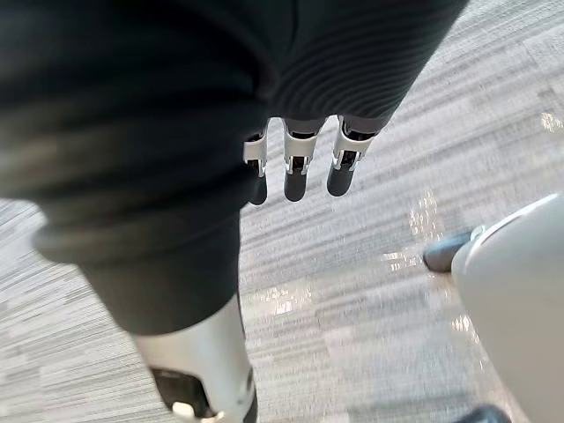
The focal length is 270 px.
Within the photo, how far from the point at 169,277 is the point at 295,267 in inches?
21.36

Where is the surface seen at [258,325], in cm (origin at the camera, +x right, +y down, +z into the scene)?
(-3.8, 23.0, 59.8)

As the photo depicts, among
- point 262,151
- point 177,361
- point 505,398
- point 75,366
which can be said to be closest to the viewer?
point 177,361

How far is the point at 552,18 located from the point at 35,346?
160.2cm

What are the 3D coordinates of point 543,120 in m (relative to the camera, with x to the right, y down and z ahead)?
(0.487, -0.187, 0.478)

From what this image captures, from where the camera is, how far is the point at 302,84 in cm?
7.9

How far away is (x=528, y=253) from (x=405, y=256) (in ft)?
1.104

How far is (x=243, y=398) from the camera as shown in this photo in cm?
8.3

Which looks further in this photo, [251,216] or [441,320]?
[251,216]

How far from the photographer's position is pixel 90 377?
2.511ft

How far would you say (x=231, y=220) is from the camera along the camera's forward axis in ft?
0.216

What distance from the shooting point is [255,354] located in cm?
59.2

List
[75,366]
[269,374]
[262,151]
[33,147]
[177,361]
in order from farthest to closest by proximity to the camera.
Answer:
[75,366] > [269,374] > [262,151] > [177,361] > [33,147]

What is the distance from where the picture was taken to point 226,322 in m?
0.070

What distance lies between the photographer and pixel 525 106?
19.31 inches

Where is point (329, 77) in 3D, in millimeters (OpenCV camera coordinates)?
(16, -42, 78)

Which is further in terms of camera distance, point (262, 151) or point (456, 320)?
point (456, 320)

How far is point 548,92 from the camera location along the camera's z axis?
1.576 ft

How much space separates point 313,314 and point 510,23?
2.326ft

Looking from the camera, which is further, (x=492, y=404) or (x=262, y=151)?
(x=492, y=404)

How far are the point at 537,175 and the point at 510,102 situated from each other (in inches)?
5.84

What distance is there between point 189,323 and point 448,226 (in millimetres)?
559

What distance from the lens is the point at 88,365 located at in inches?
30.48
